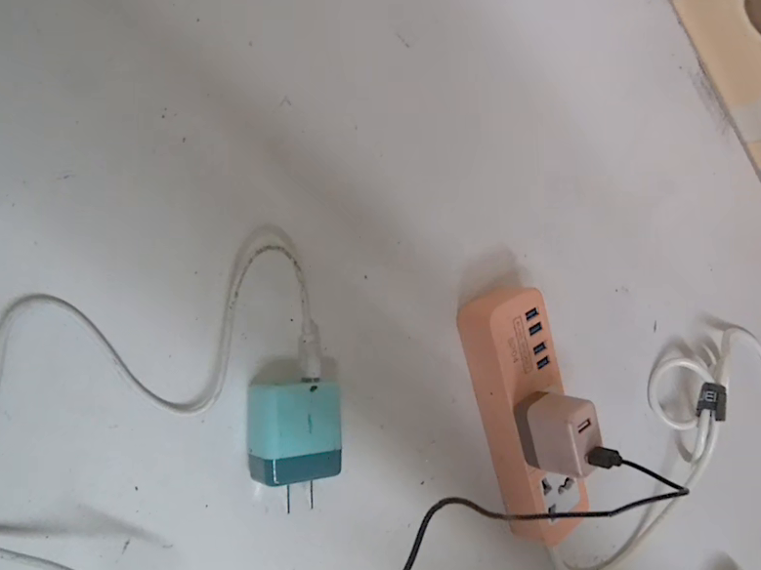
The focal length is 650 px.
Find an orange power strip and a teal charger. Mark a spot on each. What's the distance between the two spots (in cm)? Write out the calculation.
Orange power strip: at (505, 333), depth ≈ 39.2 cm
Teal charger: at (290, 410), depth ≈ 30.8 cm
Offset in the image plane ≈ 11.5 cm
Depth offset = 39.2 − 30.8 = 8.4 cm
Distance = √(offset in the image plane² + depth offset²) = √(11.5² + 8.4²) = 14.2 cm
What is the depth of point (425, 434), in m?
0.393
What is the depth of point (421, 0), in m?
0.377
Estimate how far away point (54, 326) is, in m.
0.267
